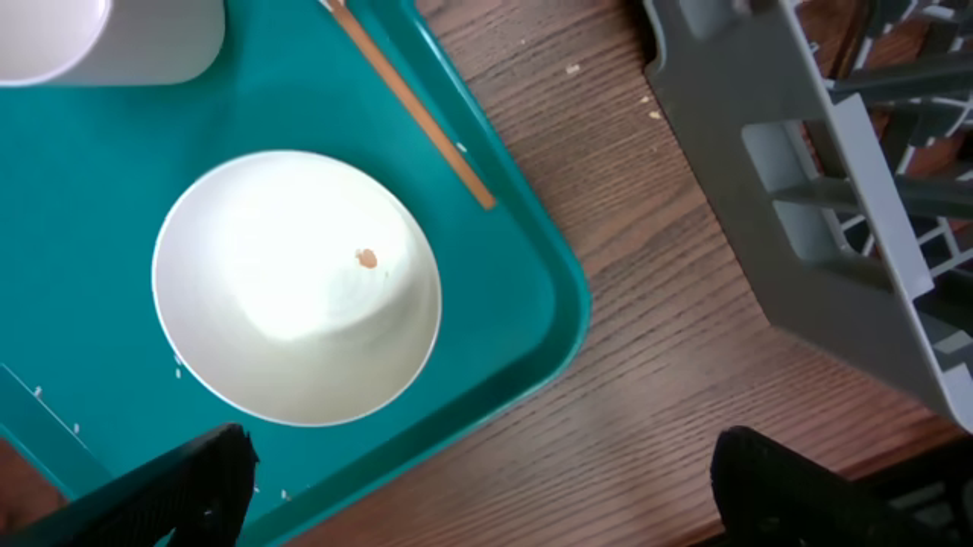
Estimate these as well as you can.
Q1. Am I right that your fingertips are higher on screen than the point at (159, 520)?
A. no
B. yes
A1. B

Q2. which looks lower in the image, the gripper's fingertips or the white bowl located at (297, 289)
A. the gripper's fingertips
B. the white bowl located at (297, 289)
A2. A

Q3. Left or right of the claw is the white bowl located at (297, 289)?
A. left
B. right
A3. A

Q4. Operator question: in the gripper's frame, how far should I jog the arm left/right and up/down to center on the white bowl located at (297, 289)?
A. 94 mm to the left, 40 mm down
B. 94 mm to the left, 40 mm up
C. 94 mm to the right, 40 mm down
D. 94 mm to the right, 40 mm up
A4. A

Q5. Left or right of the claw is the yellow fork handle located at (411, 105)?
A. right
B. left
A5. B

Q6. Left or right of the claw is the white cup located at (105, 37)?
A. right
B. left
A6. B

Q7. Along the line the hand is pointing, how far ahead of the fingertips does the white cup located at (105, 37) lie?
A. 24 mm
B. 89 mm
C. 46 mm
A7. B

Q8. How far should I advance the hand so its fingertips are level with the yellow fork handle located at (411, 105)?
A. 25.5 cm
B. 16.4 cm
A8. B

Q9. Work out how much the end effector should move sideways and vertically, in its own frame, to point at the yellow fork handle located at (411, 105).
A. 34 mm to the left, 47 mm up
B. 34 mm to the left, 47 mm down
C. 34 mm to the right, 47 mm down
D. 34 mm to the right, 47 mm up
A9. A

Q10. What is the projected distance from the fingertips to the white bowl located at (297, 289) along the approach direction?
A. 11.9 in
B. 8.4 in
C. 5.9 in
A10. C

